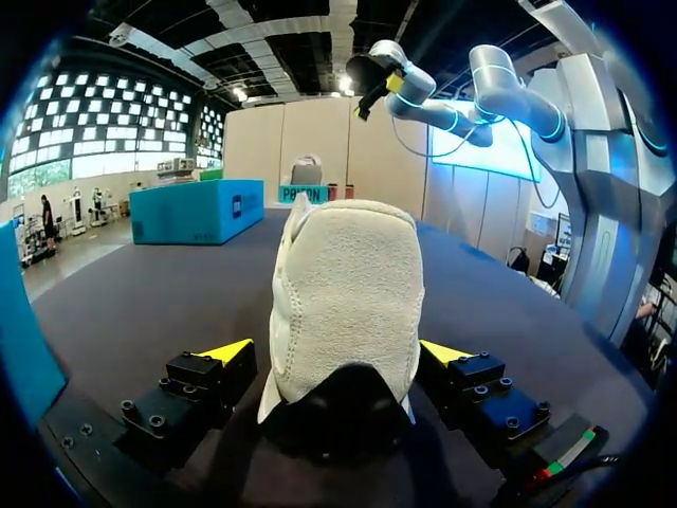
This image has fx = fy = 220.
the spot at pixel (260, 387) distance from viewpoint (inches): 5
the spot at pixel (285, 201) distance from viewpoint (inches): 71
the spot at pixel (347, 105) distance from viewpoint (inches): 77
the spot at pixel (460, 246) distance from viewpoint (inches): 21
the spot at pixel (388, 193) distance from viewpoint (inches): 86
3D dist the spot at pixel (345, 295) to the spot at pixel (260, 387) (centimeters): 11
